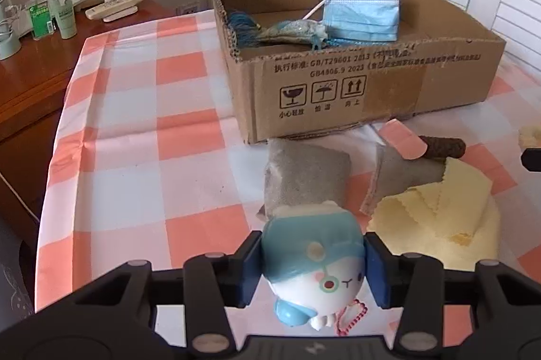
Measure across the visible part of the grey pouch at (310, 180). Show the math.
Real size ≈ 5.6 cm
Edge pixels: (265, 176), (347, 184)
Size in pixels = √((347 − 265)² + (184 − 176)²) = 82 px
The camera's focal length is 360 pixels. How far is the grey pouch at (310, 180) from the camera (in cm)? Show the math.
Distance from the camera = focal length × real size ÷ size in pixels = 360 × 5.6 ÷ 82 = 24.6 cm
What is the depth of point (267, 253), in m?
0.130
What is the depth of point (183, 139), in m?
0.279
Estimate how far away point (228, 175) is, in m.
0.258
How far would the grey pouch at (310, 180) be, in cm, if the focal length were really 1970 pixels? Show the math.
Distance from the camera = focal length × real size ÷ size in pixels = 1970 × 5.6 ÷ 82 = 134.5 cm
